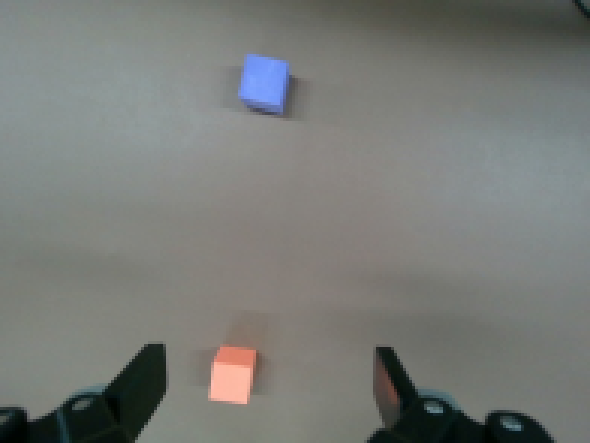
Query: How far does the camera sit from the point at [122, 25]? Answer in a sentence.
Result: Measured from the camera, the point at [122, 25] is 54.0 centimeters away.
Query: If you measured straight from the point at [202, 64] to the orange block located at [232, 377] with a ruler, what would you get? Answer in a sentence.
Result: In the real scene, the point at [202, 64] and the orange block located at [232, 377] are separated by 48.7 centimeters, point to point.
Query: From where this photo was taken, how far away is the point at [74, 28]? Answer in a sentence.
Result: The distance from the camera to the point at [74, 28] is 54.1 centimeters.
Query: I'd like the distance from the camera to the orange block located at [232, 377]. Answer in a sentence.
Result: The depth of the orange block located at [232, 377] is 55.2 centimeters.
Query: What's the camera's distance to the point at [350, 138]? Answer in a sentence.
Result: In this image, the depth of the point at [350, 138] is roughly 56.1 centimeters.
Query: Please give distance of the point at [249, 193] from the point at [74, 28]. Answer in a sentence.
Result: distance from the point at [249, 193] to the point at [74, 28] is roughly 36.6 centimeters
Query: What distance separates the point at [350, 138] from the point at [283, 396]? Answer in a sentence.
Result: The Euclidean distance from the point at [350, 138] to the point at [283, 396] measures 45.1 centimeters.
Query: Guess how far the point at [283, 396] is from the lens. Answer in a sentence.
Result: The distance between the lens and the point at [283, 396] is 61.7 centimeters.
